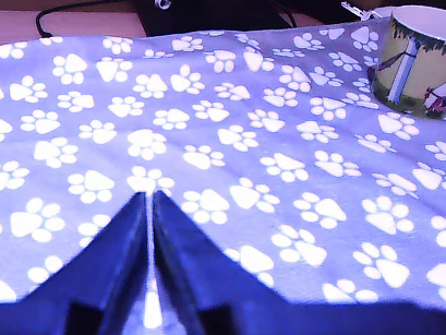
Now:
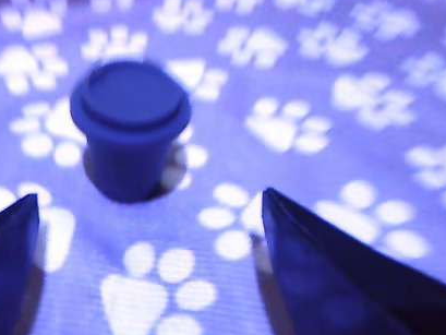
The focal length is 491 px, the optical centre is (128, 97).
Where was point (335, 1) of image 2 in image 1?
[47, 94]
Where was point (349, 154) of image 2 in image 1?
[35, 185]
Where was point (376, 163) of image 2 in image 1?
[49, 187]
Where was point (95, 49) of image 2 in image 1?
out of view
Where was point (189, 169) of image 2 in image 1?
out of view
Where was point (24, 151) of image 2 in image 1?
out of view
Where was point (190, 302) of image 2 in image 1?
out of view
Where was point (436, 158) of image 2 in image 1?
[82, 178]
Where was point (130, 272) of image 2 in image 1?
out of view
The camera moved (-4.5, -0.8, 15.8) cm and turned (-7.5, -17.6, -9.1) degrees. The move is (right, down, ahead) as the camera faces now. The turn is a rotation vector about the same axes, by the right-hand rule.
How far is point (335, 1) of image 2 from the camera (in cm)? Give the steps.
Match in image 1: (47, 94)
Lens distortion: small
Without the rotation = (47, 94) rotated by (7.5, 17.6, 9.1) degrees = (205, 28)
Disparity in x = 205 − 335 = -130 px
Pixels from centre = 205 − 128 = 77 px
Depth = (focal length × move right − pixels from centre × move ahead) ÷ disparity = (491 × (-4.5) − 77 × 15.8) ÷ (-130) = (-2209.5 − 1216.6) ÷ (-130) = -3426.1 ÷ (-130) = 26.4 cm
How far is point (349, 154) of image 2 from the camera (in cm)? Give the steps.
Match in image 1: (35, 185)
Lens distortion: small
Without the rotation = (35, 185) rotated by (7.5, 17.6, 9.1) degrees = (180, 115)
Disparity in x = 180 − 349 = -169 px
Pixels from centre = 180 − 128 = 52 px
Depth = (focal length × move right − pixels from centre × move ahead) ÷ disparity = (491 × (-4.5) − 52 × 15.8) ÷ (-169) = (-2209.5 − 821.6) ÷ (-169) = -3031.1 ÷ (-169) = 17.9 cm
